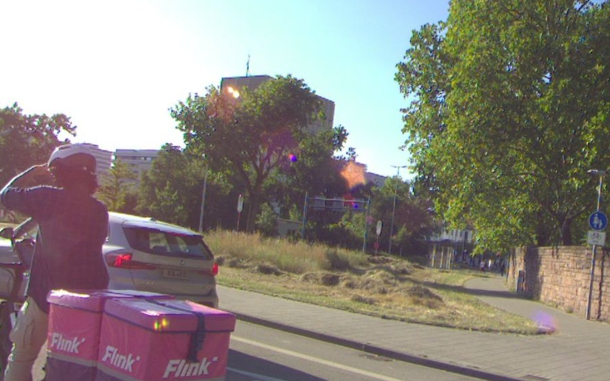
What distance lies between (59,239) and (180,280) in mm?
5306

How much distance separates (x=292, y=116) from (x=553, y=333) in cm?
2930

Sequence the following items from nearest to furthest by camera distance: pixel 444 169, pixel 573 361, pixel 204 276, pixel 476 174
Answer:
pixel 204 276
pixel 573 361
pixel 476 174
pixel 444 169

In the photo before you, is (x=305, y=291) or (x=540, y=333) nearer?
(x=540, y=333)

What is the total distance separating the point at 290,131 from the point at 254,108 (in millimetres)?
3519

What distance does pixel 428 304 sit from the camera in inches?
681

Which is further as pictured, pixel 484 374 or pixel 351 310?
pixel 351 310

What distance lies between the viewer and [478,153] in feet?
93.1

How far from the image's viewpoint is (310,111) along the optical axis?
4241 cm

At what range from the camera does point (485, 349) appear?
1147 centimetres

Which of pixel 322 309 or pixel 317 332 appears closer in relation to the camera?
pixel 317 332

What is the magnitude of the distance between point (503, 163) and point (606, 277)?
13.6 m

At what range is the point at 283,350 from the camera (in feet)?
32.8

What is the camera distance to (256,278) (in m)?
21.6

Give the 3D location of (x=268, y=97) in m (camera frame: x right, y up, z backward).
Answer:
(-2.02, 5.38, -42.25)

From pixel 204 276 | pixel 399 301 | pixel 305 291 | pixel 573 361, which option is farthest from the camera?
pixel 305 291

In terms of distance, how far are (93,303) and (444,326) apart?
11564 millimetres

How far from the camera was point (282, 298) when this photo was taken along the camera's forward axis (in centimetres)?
1651

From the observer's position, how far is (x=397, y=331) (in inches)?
500

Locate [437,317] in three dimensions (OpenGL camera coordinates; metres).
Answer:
(3.03, -2.79, -14.85)

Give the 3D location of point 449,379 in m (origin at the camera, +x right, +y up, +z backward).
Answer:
(2.05, -2.59, -9.14)

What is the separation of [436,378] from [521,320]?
8.93 metres

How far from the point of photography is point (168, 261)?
28.9 feet
